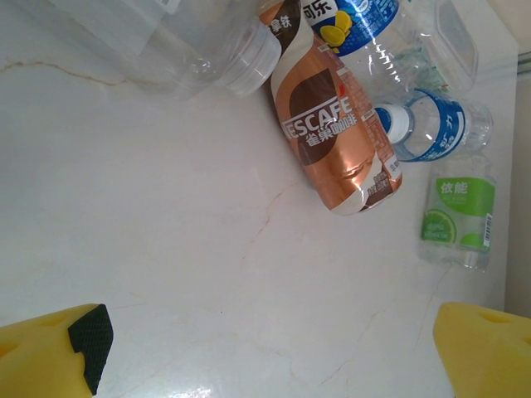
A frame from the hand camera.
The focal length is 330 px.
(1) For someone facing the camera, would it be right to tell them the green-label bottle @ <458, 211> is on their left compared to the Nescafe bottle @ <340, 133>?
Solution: yes
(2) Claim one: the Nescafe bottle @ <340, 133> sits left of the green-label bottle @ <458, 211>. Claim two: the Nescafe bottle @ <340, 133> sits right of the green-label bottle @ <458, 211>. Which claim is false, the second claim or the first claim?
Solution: the second claim
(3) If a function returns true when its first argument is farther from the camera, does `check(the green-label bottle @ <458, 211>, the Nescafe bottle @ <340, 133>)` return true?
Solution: yes
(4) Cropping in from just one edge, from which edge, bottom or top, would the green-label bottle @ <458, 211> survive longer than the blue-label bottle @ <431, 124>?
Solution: top
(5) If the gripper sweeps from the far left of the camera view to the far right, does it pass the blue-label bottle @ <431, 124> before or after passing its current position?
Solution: after
